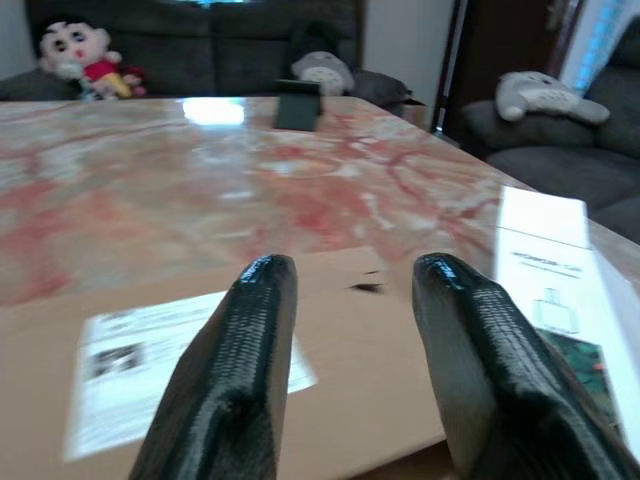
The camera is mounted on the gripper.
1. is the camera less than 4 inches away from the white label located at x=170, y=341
no
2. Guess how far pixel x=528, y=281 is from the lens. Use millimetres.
243 millimetres from the camera.
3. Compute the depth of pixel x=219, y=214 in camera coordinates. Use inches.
14.8 inches from the camera.
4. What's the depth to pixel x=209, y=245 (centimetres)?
Close to 32.7 centimetres.
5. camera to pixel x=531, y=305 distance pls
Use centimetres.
About 22.3 centimetres from the camera.
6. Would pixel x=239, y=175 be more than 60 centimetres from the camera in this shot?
no
